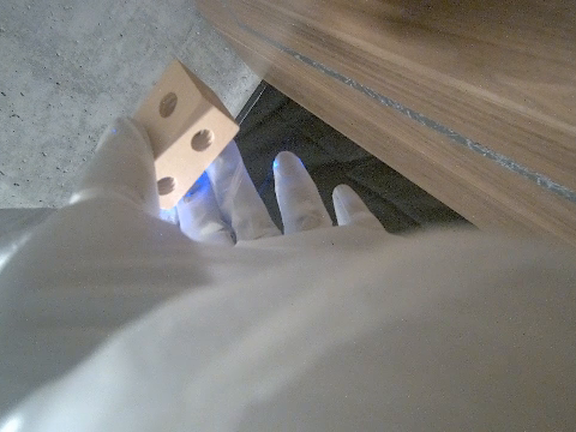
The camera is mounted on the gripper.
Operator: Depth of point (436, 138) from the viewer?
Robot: ~30.9 cm
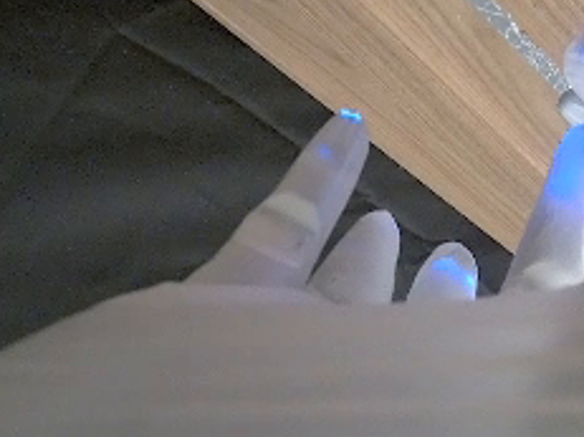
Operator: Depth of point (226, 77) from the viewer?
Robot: ~59.4 cm
